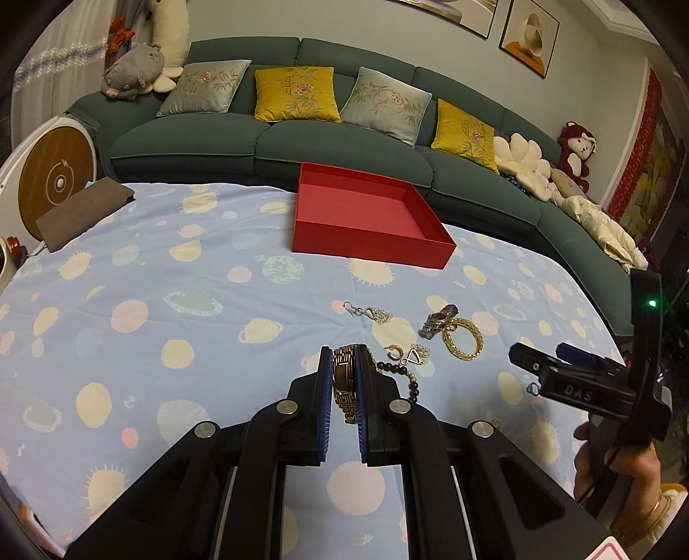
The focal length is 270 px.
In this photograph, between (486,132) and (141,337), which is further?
(486,132)

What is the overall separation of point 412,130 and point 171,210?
4.107 ft

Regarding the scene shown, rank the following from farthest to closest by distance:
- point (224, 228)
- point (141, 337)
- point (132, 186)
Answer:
point (132, 186)
point (224, 228)
point (141, 337)

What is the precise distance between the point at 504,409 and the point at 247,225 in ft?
1.40

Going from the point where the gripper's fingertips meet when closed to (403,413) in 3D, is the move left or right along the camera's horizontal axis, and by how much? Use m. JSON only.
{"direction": "right", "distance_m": 0.018}

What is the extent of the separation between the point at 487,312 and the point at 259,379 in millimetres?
331

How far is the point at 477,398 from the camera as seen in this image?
0.25 m

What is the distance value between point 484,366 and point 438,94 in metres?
1.67

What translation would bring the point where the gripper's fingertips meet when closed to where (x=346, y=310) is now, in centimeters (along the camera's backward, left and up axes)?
(-17.5, 0.0, 1.1)

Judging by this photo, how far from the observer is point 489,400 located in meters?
0.25

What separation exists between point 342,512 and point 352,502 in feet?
0.04

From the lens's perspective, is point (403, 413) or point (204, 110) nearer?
point (403, 413)

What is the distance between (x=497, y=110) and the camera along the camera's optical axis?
1326mm

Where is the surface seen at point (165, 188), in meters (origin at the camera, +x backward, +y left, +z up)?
(-0.409, 0.356, 0.199)

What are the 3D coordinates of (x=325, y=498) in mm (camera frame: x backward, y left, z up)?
(-158, 16, -160)

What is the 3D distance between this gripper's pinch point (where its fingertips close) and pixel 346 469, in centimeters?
12.0

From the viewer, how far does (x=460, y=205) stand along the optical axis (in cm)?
104.5

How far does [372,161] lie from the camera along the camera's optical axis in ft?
3.06

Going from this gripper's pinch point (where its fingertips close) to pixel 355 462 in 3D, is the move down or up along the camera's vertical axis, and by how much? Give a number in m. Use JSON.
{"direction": "down", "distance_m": 0.106}

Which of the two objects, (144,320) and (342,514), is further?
(144,320)

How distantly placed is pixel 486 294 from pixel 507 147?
5.015 feet

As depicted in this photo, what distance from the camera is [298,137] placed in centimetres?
89.9

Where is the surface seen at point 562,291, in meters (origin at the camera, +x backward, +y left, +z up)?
(-0.500, -0.534, -0.004)

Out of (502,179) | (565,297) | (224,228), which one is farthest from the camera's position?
(502,179)

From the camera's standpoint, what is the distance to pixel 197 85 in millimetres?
892

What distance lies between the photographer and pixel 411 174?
97.4cm

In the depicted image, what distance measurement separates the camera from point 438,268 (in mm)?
411
